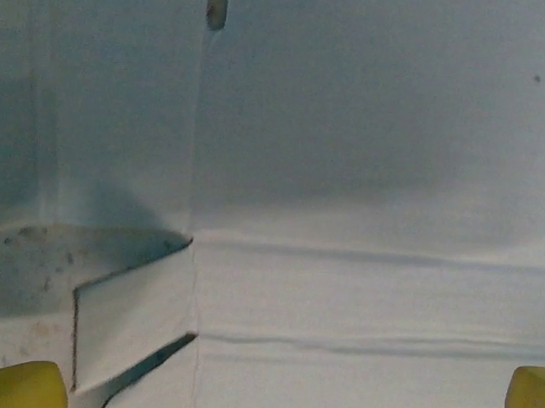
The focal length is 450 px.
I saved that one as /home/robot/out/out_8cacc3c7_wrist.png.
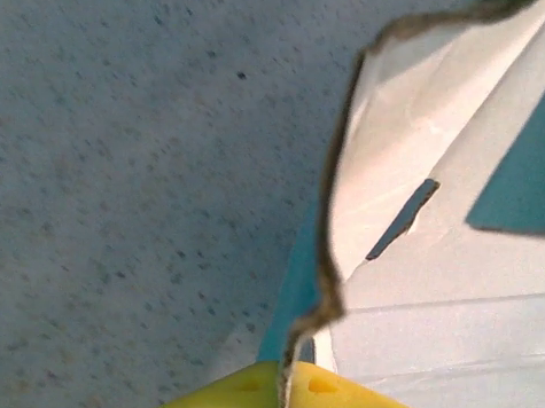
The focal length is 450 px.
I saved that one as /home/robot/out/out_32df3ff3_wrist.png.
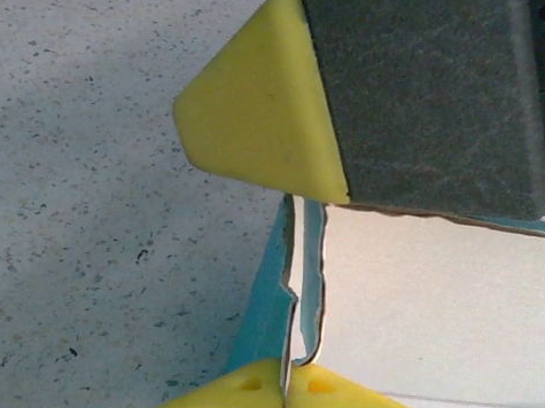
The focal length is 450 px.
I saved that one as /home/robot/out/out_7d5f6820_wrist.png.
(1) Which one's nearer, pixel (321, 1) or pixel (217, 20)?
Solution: pixel (321, 1)
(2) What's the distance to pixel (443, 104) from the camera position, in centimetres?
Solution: 6.8
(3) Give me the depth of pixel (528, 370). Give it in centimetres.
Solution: 19.5
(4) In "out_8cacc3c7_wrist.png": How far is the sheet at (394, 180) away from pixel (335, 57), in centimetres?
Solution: 3.2
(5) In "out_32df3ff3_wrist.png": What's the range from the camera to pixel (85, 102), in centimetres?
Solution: 19.8
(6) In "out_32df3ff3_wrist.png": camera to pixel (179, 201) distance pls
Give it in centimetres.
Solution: 18.7
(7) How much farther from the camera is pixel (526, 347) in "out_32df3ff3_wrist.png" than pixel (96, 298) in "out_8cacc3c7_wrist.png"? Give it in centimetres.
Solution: 7.0
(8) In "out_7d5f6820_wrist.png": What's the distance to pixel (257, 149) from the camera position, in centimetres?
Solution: 8.0
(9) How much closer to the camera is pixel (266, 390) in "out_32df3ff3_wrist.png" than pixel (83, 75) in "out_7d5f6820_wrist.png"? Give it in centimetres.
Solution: 18.3
